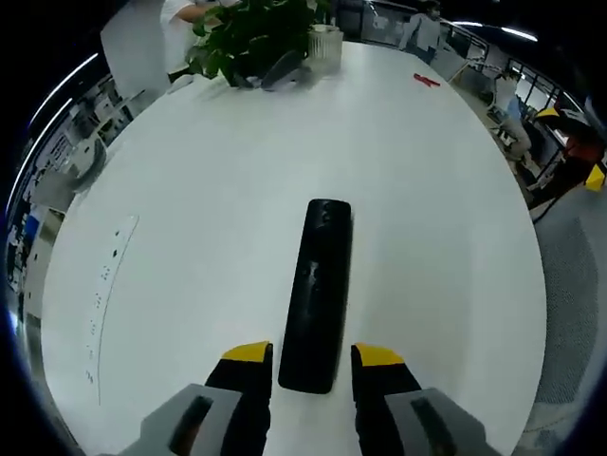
(1) Grasp planning: width of the long black remote control, in meters? Digits only.
Solution: 0.039
